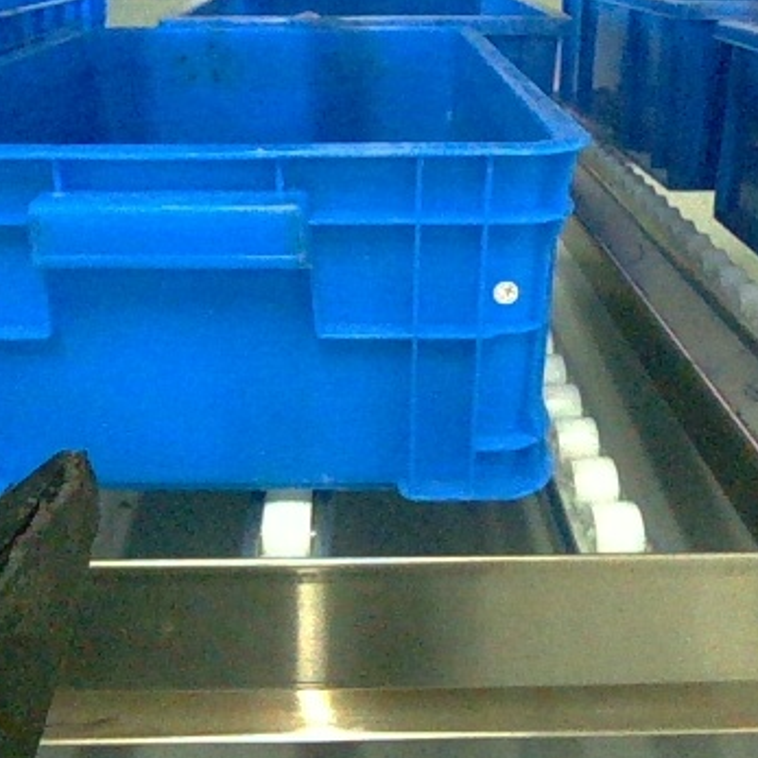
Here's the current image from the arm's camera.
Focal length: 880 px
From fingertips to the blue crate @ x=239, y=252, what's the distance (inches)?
9.2 inches
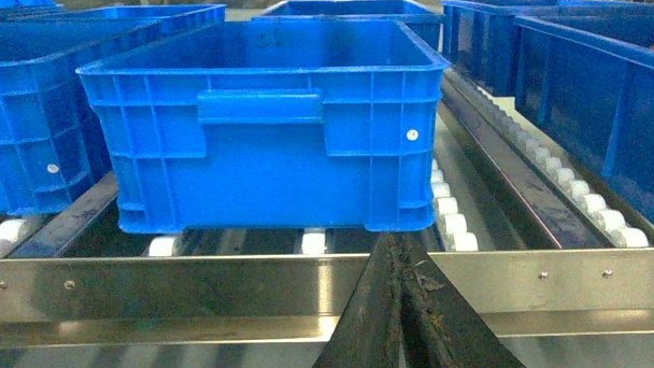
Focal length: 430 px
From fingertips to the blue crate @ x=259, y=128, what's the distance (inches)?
11.5 inches
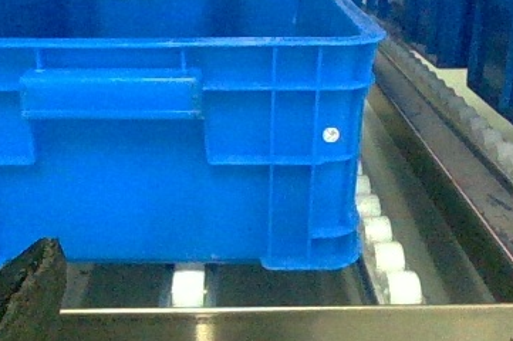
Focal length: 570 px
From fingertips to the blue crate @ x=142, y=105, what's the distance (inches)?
9.3 inches
